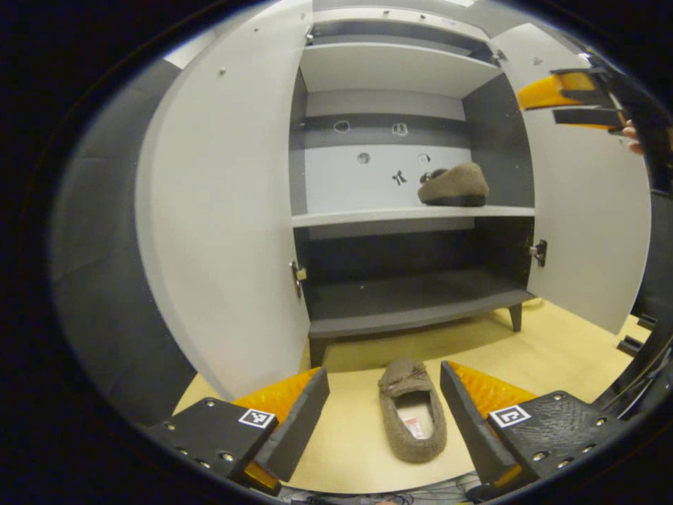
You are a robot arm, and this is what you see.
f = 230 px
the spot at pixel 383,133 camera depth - 23 in.
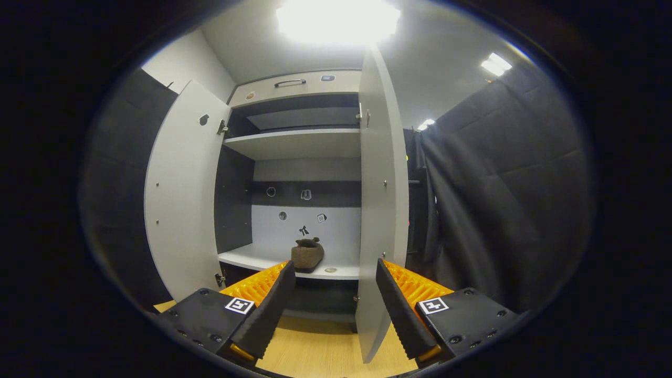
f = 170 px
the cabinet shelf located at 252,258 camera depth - 20 in.
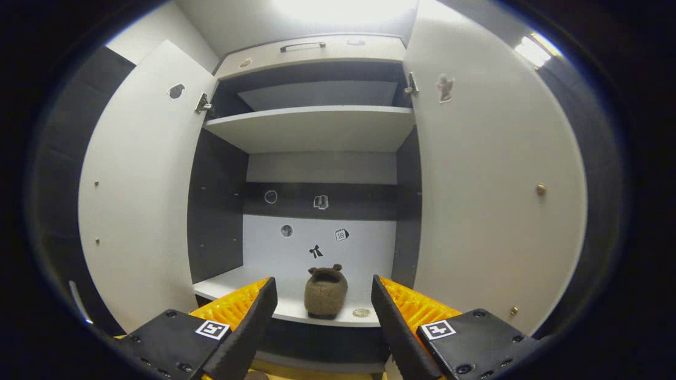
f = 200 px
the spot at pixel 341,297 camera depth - 13 in.
